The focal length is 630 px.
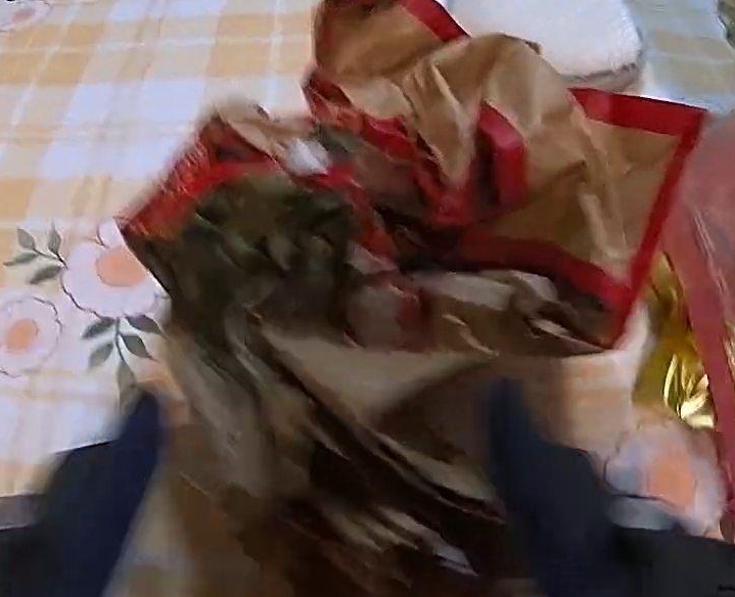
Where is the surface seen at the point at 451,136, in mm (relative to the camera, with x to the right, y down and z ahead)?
(20, -38, 146)

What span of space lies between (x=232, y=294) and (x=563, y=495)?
0.078 metres

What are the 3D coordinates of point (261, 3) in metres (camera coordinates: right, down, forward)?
(-0.048, -0.136, 0.265)

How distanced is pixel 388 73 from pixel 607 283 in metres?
0.080

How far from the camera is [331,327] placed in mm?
122

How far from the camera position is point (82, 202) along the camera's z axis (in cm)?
19.5

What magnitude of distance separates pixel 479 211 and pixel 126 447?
0.090 meters

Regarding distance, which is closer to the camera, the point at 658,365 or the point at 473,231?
the point at 473,231

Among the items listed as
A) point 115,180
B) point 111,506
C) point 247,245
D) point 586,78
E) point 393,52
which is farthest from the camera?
point 586,78

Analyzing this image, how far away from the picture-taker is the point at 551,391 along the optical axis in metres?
0.169

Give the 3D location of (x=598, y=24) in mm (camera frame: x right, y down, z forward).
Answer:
(104, -117, 244)

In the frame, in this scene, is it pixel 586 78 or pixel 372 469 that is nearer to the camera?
pixel 372 469

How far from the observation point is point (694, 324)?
0.169 metres

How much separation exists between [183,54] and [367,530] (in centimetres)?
21.4

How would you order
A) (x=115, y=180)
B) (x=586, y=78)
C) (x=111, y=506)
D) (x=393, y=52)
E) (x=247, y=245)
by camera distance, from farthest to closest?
(x=586, y=78), (x=115, y=180), (x=393, y=52), (x=247, y=245), (x=111, y=506)

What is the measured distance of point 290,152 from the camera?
5.60 inches

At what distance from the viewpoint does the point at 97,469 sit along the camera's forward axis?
0.086m

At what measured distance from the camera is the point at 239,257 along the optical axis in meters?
0.131

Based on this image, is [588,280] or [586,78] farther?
[586,78]

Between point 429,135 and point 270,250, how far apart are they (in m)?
0.050

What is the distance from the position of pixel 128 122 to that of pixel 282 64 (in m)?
0.066

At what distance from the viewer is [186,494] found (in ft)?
0.484

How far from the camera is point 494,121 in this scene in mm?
142
